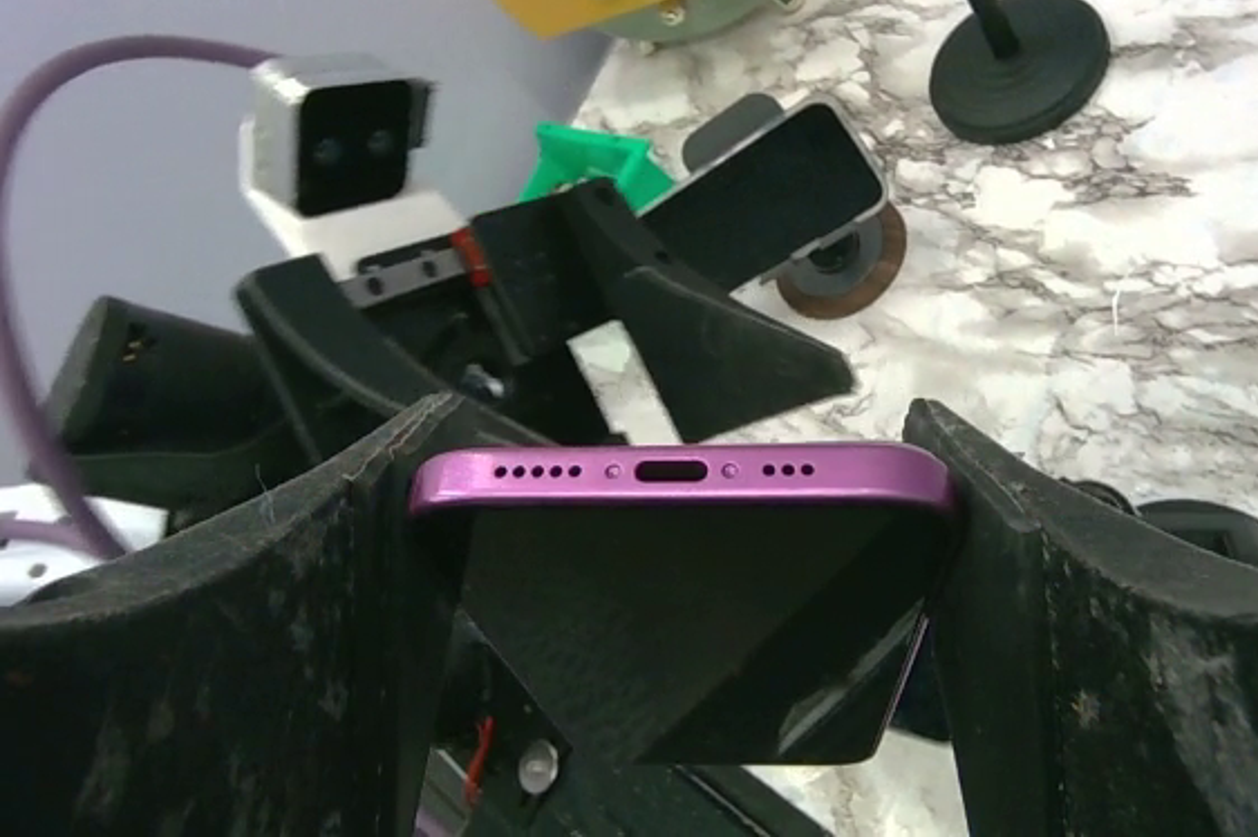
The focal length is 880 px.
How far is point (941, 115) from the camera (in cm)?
57.1
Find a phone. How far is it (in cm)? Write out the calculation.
Position in the image: (695, 603)
Edges: (464, 604), (927, 604)
Span in the image = 927 − 464 = 463 px
Real span ≈ 6.4 cm
Distance = focal length × real span ÷ span in the image = 880 × 6.4 ÷ 463 = 12.2 cm
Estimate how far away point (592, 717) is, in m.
0.146
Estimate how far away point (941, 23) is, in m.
0.622
